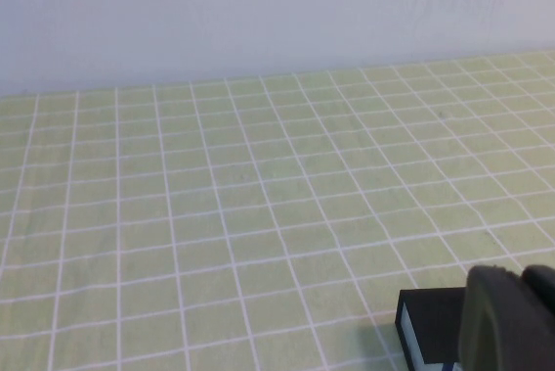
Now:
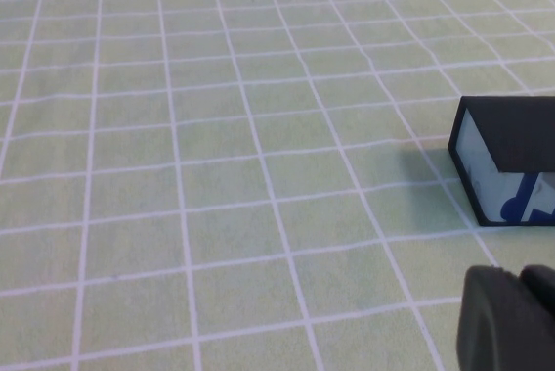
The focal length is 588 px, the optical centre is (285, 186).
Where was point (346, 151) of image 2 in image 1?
[316, 329]
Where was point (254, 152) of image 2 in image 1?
[245, 333]
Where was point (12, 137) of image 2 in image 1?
[57, 329]
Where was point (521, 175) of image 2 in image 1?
[441, 364]
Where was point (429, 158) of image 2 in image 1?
[380, 333]
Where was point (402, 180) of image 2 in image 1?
[359, 357]
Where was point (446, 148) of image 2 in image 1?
[393, 323]
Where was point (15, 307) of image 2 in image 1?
out of view
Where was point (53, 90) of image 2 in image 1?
[86, 280]
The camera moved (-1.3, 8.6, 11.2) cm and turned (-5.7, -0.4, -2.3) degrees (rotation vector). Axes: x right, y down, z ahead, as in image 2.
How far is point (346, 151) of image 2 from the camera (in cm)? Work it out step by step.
In image 1: (316, 329)
Lens distortion: small
Corrected for the turn = (316, 329) rotated by (5.7, 0.4, 2.3) degrees = (315, 270)
Parallax in y = 270 - 151 = 119 px
Pixels from centre = 270 - 186 = 84 px
Depth = (focal length * move down - pixels from centre * move ahead) / parallax = (588 * 8.6 - 84 * 11.2) / 119 = (5056.8 - 940.8) / 119 = 4116 / 119 = 34.6 cm
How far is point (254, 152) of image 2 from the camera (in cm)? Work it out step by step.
In image 1: (245, 333)
Lens distortion: small
Corrected for the turn = (245, 333) rotated by (5.7, 0.4, 2.3) degrees = (245, 271)
Parallax in y = 271 - 152 = 119 px
Pixels from centre = 271 - 186 = 85 px
Depth = (focal length * move down - pixels from centre * move ahead) / parallax = (588 * 8.6 - 85 * 11.2) / 119 = (5056.8 - 952) / 119 = 4104.8 / 119 = 34.5 cm
